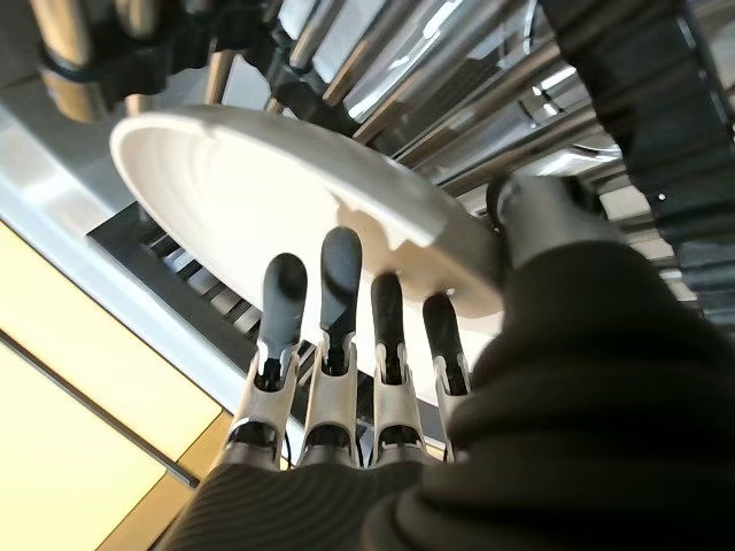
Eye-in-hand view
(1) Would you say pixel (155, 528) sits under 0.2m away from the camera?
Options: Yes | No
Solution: No
